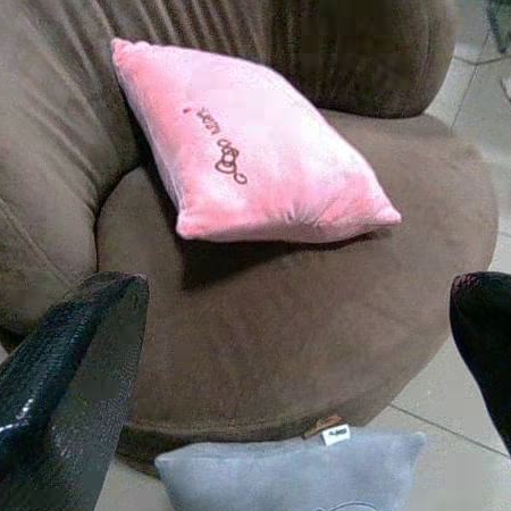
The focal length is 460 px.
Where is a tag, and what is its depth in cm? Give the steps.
Location: (338, 434)
Edge pixels: (322, 439), (348, 430)
Span in the image = √((348 - 322)² + (439 - 430)²) = 28 px
Real span ≈ 2.8 cm
Distance = focal length · real span / span in the image = 460 · 2.8 / 28 = 46.0 cm
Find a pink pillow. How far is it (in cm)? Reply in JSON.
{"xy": [256, 167], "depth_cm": 46.3}
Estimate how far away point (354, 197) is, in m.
0.516
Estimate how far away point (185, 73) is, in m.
0.578
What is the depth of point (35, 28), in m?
0.562
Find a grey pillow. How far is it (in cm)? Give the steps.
Location: (295, 480)
Edge pixels: (161, 476), (410, 476)
Span in the image = 410 - 161 = 249 px
Real span ≈ 25.2 cm
Distance = focal length · real span / span in the image = 460 · 25.2 / 249 = 46.6 cm
